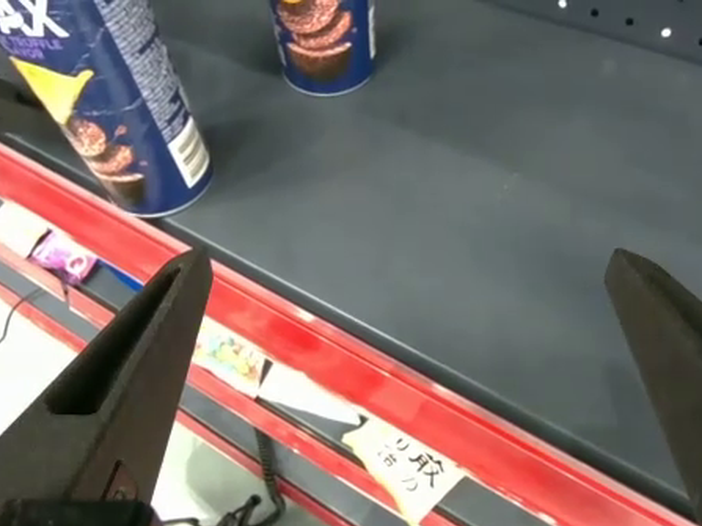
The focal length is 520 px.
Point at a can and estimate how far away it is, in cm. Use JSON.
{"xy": [84, 47], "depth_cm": 20.0}
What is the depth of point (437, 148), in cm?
31.7
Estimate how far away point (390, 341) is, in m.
0.25
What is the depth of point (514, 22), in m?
0.38
